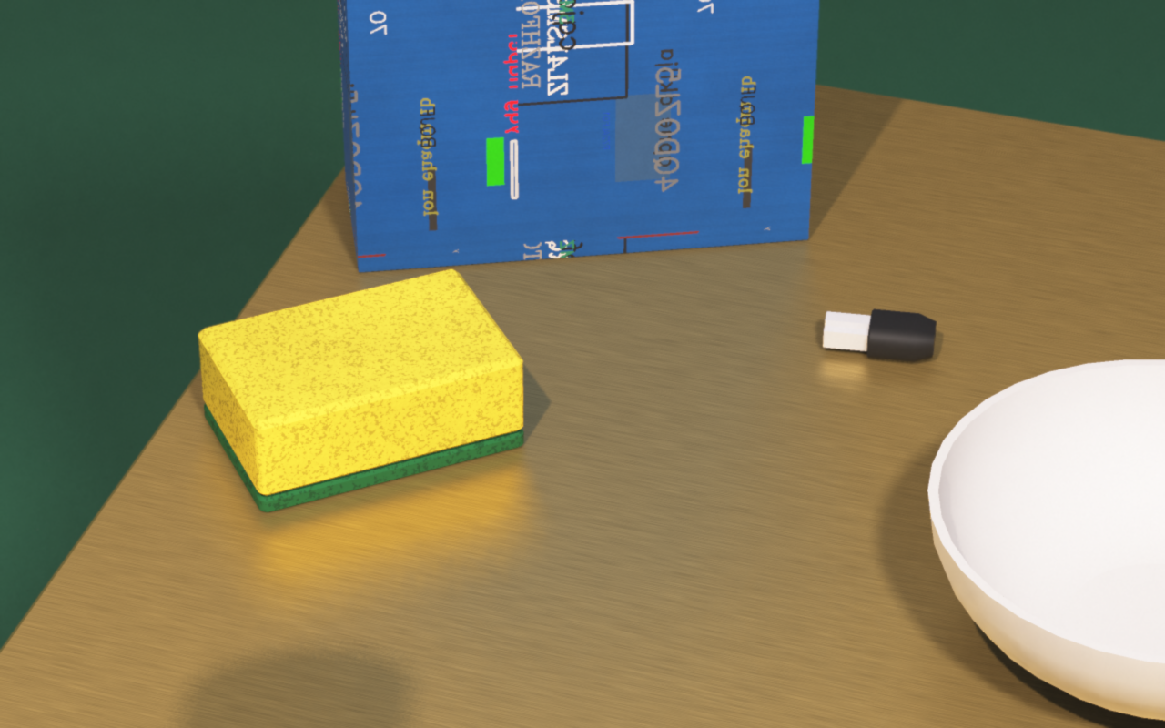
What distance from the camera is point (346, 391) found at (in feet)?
3.58

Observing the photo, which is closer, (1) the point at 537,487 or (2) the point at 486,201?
(1) the point at 537,487

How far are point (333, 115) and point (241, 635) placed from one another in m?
1.51

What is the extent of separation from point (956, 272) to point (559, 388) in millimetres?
154

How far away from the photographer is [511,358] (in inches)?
43.57

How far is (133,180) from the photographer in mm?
2460

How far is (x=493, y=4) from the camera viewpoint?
1154mm

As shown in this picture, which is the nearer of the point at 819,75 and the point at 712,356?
the point at 712,356

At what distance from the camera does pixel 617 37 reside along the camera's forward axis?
1168mm

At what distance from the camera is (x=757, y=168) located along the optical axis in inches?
47.45

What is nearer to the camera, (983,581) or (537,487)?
(983,581)

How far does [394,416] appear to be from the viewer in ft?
3.60

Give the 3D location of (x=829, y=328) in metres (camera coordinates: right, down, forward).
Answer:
(0.083, -0.012, 1.165)

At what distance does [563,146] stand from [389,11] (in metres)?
0.08

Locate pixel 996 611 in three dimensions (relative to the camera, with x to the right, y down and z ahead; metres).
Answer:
(0.117, 0.070, 0.988)

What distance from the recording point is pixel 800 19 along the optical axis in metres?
1.17

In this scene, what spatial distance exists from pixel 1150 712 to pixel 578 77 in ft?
1.04
